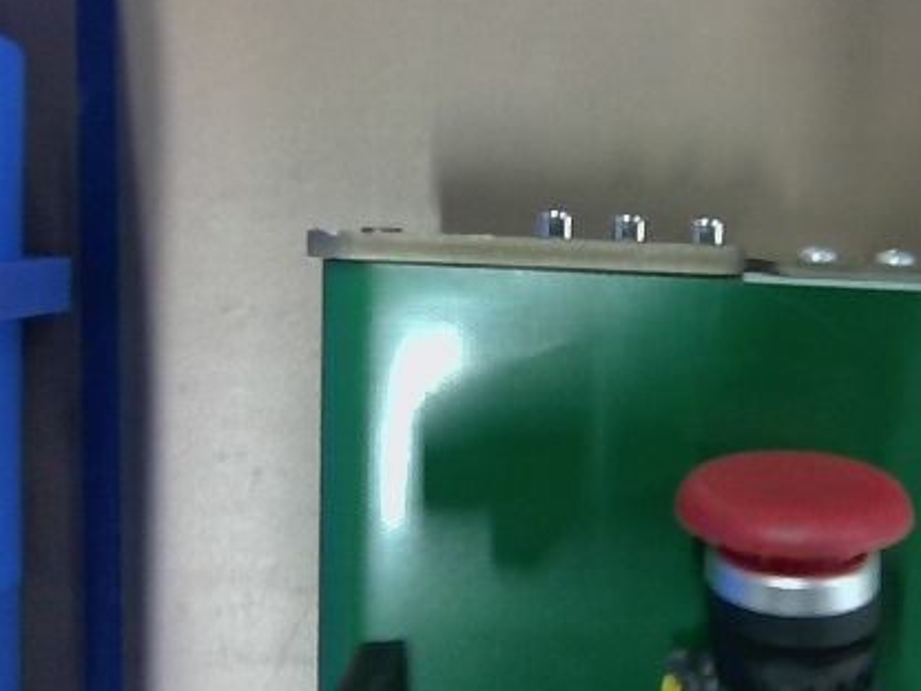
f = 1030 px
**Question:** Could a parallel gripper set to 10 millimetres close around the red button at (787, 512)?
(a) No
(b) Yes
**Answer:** a

